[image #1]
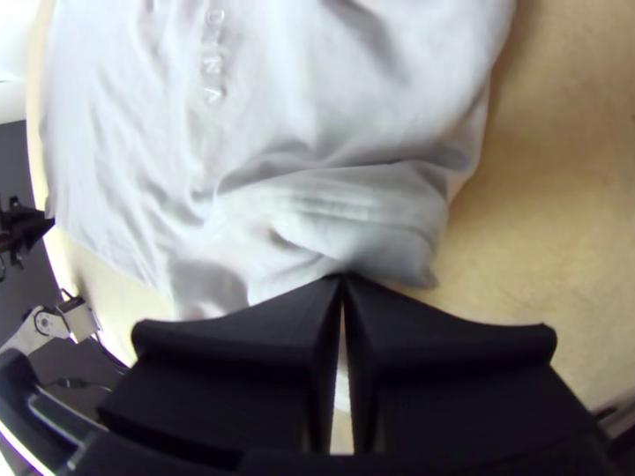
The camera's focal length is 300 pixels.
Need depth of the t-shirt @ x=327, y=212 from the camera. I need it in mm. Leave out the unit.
111
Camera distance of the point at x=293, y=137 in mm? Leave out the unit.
129
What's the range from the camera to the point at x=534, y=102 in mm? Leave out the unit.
84
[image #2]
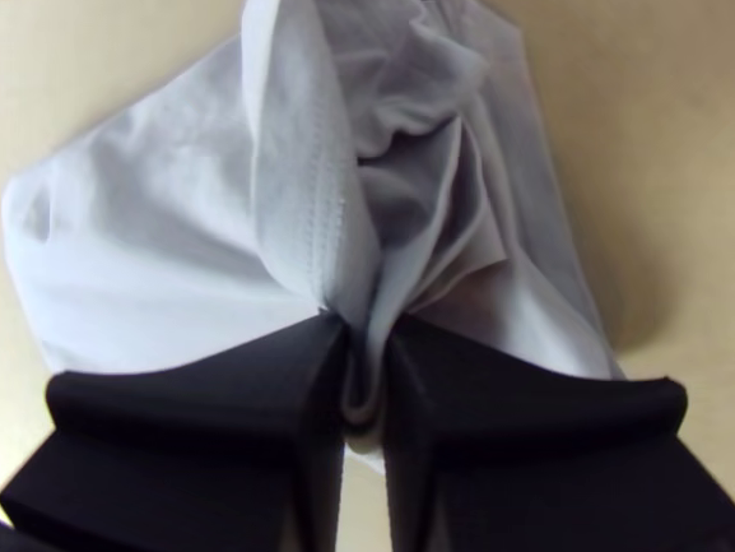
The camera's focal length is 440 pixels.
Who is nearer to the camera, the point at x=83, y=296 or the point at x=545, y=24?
point at x=545, y=24
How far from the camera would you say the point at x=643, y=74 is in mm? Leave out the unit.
143
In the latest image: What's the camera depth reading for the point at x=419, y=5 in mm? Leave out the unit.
147
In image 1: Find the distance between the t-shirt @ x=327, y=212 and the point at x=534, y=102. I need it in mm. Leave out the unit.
92
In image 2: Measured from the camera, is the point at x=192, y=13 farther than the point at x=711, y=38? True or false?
True.
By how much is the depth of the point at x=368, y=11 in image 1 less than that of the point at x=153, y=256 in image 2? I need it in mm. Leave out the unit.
106
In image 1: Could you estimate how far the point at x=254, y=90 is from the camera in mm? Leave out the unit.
130
